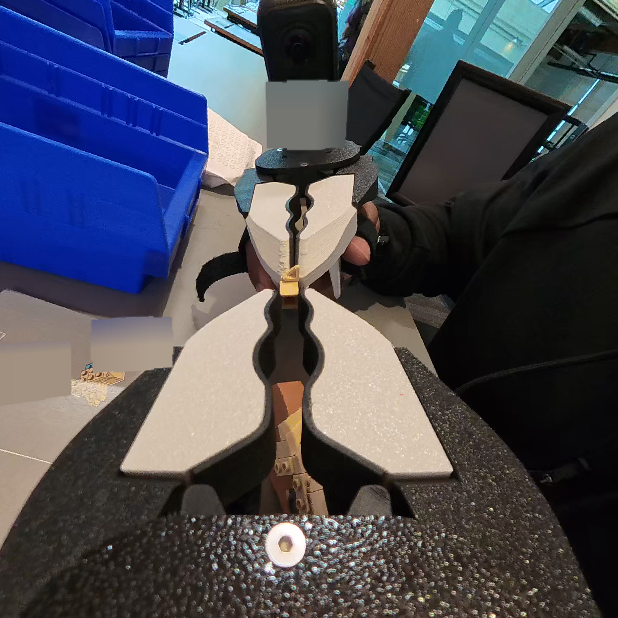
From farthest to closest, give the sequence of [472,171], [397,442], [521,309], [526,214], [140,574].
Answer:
[472,171] > [526,214] > [521,309] > [397,442] > [140,574]

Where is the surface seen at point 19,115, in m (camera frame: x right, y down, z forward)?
(-0.285, -0.191, 0.315)

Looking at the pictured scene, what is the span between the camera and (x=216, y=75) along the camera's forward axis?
1177mm

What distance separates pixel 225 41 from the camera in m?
2.076

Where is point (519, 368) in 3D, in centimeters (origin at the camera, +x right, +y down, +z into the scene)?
(16.7, 4.8, 27.1)

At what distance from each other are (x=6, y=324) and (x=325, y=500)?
207mm

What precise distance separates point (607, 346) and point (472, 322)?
10.8 cm

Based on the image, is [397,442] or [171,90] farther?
[171,90]

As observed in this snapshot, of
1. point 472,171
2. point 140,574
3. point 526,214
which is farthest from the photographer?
point 472,171

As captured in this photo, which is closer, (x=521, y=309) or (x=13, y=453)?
(x=13, y=453)

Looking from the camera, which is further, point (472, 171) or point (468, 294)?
point (472, 171)

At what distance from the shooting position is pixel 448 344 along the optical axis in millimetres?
359

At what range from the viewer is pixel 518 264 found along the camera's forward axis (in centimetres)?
31.5

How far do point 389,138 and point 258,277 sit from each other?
5221mm

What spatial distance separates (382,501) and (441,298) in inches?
76.66

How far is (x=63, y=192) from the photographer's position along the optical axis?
0.596 feet

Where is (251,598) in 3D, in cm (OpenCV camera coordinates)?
(-0.8, 3.8, 4.2)

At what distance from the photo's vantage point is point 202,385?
0.079 meters

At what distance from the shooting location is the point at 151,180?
0.588ft

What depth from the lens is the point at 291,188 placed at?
0.202 m

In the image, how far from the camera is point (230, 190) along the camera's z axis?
0.439 meters

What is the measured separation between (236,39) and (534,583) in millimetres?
3573
